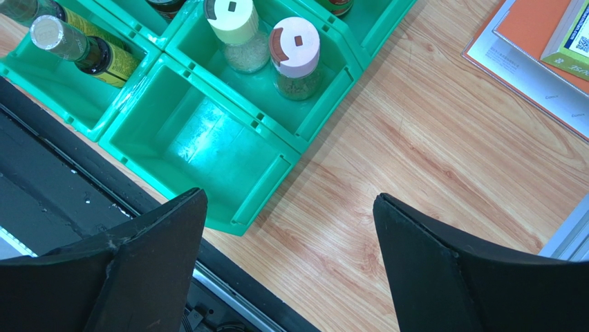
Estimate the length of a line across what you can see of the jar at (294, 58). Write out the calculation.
Actual span ≈ 4.3 cm
Edge pixels: (272, 60), (319, 57)
Apparent span = sqrt((319 - 272)^2 + (60 - 57)^2) = 47 px
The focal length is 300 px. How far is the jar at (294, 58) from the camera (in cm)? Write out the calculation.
Depth = focal length * actual span / apparent span = 300 * 4.3 / 47 = 27.4 cm
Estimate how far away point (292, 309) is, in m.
0.38
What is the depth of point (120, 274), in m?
0.08
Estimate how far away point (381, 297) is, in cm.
37.4
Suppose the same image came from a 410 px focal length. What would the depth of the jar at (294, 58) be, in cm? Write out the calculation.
Depth = focal length * actual span / apparent span = 410 * 4.3 / 47 = 37.5 cm
